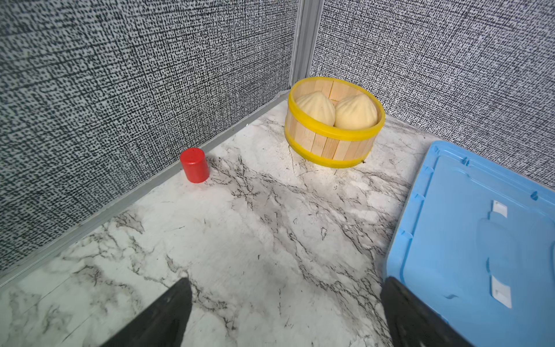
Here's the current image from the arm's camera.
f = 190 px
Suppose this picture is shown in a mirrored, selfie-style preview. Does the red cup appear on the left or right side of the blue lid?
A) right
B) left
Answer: A) right
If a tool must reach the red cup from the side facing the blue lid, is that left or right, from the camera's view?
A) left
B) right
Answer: B) right
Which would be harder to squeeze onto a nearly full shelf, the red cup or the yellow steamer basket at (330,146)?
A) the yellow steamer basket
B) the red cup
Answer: A) the yellow steamer basket
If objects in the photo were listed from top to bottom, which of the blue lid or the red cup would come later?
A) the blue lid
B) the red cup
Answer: A) the blue lid
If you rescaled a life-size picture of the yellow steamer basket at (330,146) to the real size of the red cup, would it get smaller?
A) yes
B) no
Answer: A) yes
